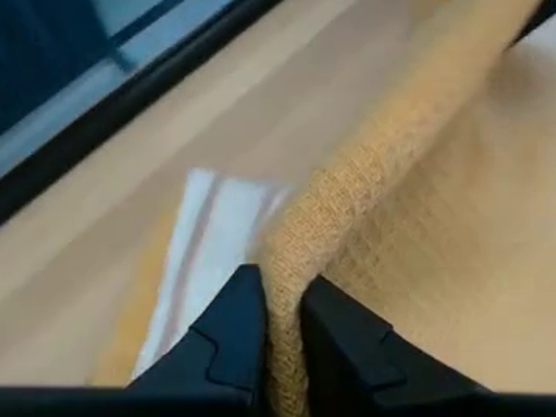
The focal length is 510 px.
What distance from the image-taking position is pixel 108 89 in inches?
15.50

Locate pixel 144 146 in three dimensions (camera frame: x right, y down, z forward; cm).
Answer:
(-10.1, -4.7, 37.1)

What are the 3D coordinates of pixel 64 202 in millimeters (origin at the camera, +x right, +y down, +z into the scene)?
(-155, -5, 352)

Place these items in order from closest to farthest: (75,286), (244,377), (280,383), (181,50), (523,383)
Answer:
(244,377) → (280,383) → (523,383) → (75,286) → (181,50)

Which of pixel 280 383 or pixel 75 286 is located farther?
pixel 75 286

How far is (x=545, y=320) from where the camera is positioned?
0.826ft

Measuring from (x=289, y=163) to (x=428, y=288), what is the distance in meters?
0.142

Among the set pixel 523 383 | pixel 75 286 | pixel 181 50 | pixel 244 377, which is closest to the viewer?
pixel 244 377

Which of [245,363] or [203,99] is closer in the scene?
[245,363]

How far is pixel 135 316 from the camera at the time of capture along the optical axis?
30.0 centimetres

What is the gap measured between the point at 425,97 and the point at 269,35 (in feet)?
1.094

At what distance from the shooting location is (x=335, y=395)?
70 millimetres

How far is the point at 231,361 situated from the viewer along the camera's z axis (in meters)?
0.065

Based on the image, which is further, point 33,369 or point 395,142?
point 33,369

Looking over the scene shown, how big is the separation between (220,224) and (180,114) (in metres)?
0.115

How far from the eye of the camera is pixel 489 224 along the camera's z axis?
27.3 cm

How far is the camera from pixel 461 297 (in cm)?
24.4

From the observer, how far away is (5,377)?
11.45 inches

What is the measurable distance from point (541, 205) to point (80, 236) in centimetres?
28.1

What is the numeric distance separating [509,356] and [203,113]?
0.835 feet

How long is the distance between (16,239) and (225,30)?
0.768 feet

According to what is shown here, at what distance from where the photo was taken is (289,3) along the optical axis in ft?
1.430

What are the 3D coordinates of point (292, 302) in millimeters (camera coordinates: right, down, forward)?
(2, 16, 90)
